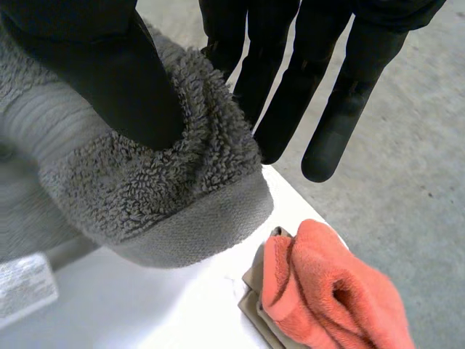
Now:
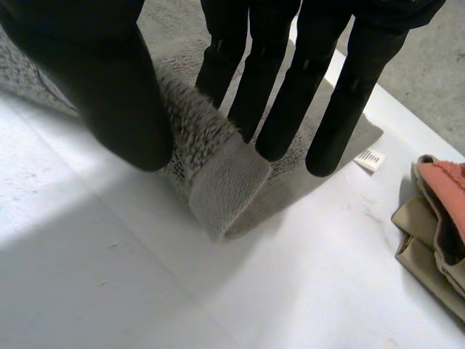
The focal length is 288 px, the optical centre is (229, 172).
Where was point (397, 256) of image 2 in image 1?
[239, 303]
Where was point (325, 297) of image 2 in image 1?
[180, 335]
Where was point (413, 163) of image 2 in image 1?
[273, 231]
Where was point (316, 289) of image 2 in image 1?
[175, 330]
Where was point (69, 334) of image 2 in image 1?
out of view
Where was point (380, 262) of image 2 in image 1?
[225, 309]
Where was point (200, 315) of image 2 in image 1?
out of view
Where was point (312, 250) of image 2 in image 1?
[178, 304]
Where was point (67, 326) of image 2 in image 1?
out of view
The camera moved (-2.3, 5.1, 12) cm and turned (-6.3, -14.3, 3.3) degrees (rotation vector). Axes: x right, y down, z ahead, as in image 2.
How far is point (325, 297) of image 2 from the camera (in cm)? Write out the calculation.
Match in image 1: (180, 335)
Lens distortion: small
With the camera's turn undone = (180, 335) rotated by (6.3, 14.3, -3.3) degrees = (261, 295)
Disparity in x = 261 - 325 = -64 px
Pixels from centre = 261 - 229 = 32 px
Depth = (focal length × move right - pixels from centre × move ahead) / disparity = (288 × (-2.3) - 32 × 12) / (-64) = (-662.4 - 384) / (-64) = -1046.4 / (-64) = 16.4 cm
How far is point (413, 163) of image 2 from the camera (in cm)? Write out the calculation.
Match in image 1: (273, 231)
Lens distortion: small
With the camera's turn undone = (273, 231) rotated by (6.3, 14.3, -3.3) degrees = (352, 197)
Disparity in x = 352 - 413 = -61 px
Pixels from centre = 352 - 229 = 123 px
Depth = (focal length × move right - pixels from centre × move ahead) / disparity = (288 × (-2.3) - 123 × 12) / (-61) = (-662.4 - 1476) / (-61) = -2138.4 / (-61) = 35.1 cm
